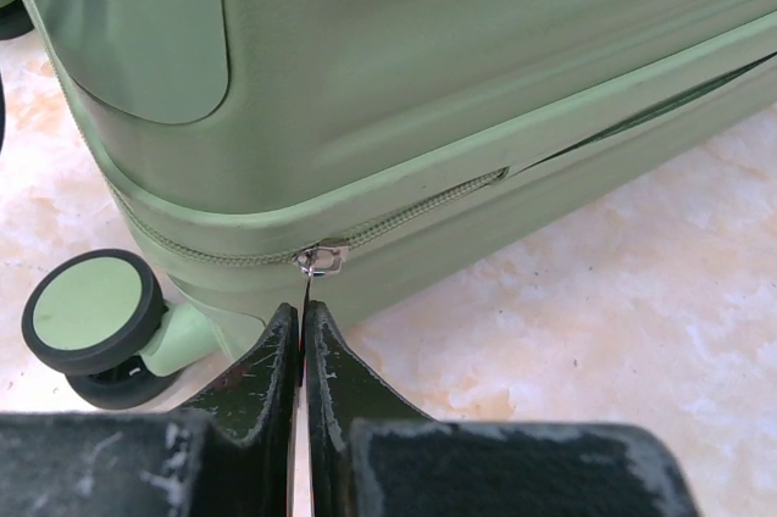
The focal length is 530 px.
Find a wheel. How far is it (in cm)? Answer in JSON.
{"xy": [95, 307], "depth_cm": 20.8}
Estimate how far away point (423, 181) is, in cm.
14.5
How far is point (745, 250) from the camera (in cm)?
27.3
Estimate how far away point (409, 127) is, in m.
0.131
